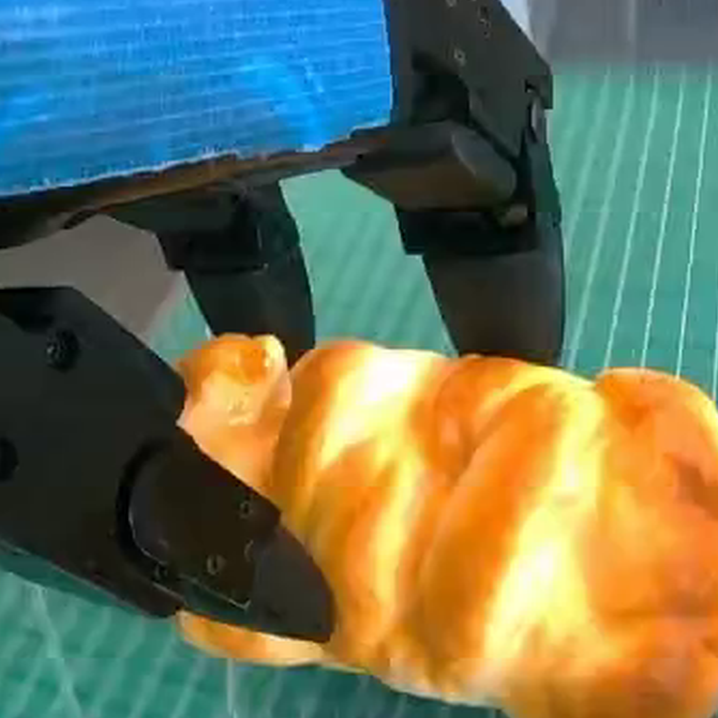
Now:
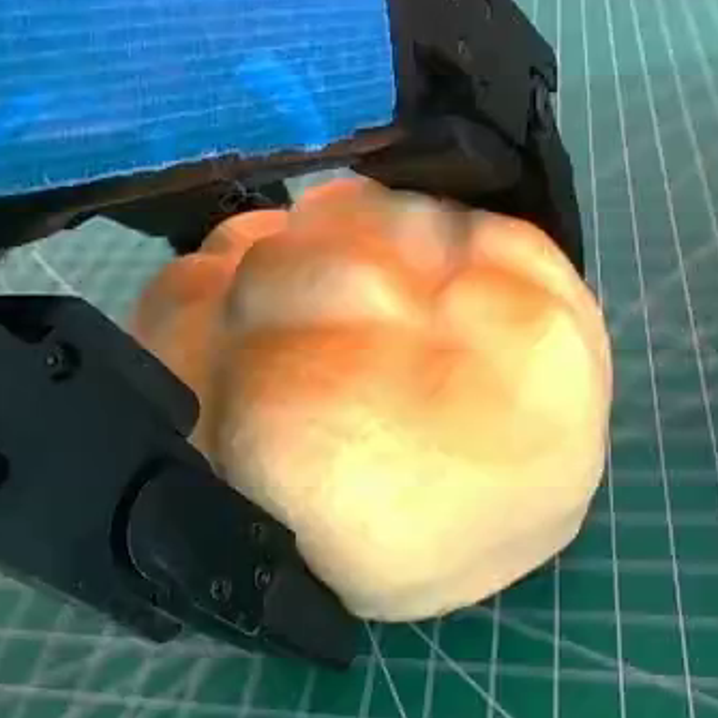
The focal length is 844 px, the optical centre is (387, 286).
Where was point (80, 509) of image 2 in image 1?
on the gripper
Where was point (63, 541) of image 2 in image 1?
on the gripper
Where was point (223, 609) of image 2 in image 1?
on the gripper
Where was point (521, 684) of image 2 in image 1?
out of view
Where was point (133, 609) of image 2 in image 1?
on the gripper
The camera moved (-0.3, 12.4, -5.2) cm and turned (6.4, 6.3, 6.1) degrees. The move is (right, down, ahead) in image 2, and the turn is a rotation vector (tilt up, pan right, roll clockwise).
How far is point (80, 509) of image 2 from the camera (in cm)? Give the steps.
Match in image 1: it moves with the camera, so can't triangulate
Estimated depth ≈ 8.1 cm
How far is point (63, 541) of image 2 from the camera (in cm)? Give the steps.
Match in image 1: it moves with the camera, so can't triangulate
Estimated depth ≈ 8.0 cm
